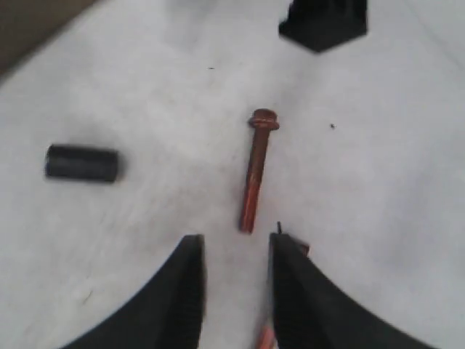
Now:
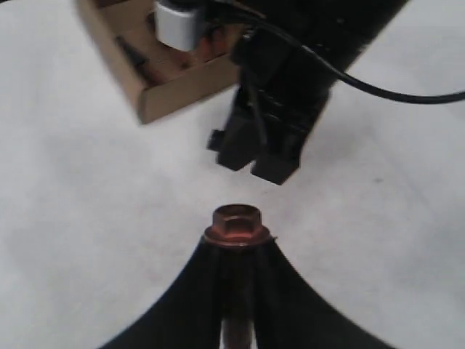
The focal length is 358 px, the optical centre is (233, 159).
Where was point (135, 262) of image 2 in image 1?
[38, 324]
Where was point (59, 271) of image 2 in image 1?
out of view
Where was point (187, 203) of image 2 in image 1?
[105, 202]
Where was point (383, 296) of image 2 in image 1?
[405, 262]
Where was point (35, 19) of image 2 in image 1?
out of view
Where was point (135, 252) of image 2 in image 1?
[34, 308]
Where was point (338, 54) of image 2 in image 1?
moved
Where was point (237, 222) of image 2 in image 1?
moved
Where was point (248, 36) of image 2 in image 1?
moved
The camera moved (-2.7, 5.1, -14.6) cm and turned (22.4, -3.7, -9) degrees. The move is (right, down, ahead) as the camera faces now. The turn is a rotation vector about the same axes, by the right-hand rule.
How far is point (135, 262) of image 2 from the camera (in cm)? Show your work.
Match in image 1: (38, 324)
Lens distortion: small
With the camera's turn undone = (38, 324) rotated by (-22.4, 3.7, 9) degrees = (-27, 485)
Shift in y = 485 - 262 = 223 px
Pixels from centre = 485 - 159 = 326 px
Depth = (focal length * move down - pixels from centre * move ahead) / shift = (358 * 5.1 - 326 * (-14.6)) / 223 = (1825.8 - (-4759.6)) / 223 = 6585.4 / 223 = 29.5 cm
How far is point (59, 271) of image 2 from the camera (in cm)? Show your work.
Match in image 1: out of view, so can't triangulate
Depth ~ 27.9 cm
